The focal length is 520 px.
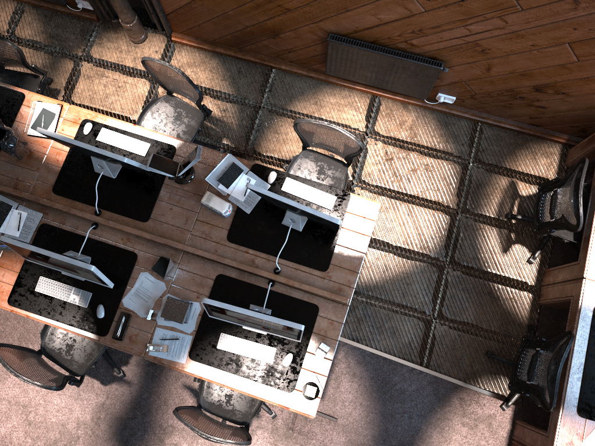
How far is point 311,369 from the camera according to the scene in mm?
3883

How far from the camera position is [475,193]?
4925 mm

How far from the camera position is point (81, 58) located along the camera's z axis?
17.3ft

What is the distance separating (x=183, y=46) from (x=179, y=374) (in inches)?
128

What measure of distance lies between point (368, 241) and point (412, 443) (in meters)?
1.84

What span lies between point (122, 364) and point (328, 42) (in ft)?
11.0

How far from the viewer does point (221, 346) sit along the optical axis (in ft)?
12.8

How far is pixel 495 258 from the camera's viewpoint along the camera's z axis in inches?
189

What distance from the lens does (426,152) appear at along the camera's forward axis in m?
5.01

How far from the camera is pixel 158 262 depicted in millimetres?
4013

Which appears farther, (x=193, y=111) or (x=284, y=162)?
(x=284, y=162)

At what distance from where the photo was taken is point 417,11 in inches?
151

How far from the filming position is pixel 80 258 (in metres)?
3.92

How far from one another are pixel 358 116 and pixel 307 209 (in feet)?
6.17

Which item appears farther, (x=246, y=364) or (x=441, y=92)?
(x=441, y=92)

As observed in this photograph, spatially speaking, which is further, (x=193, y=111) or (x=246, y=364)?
(x=193, y=111)

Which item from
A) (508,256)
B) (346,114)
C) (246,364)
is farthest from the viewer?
(346,114)

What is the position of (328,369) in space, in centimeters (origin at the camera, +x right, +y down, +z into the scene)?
(23, 110, 388)

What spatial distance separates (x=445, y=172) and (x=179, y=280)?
2.70 metres

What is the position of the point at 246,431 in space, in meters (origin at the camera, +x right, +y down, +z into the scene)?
(-0.37, 1.52, 3.75)

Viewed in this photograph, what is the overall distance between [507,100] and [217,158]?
8.71ft

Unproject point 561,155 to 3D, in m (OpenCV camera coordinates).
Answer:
(2.55, -0.66, 4.99)

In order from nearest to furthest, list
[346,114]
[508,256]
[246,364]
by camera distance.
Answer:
[246,364]
[508,256]
[346,114]
